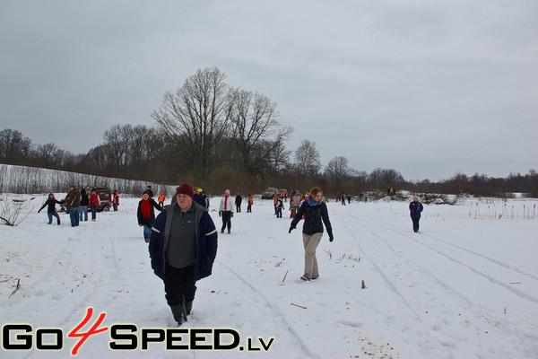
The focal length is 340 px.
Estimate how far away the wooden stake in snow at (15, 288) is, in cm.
568.0
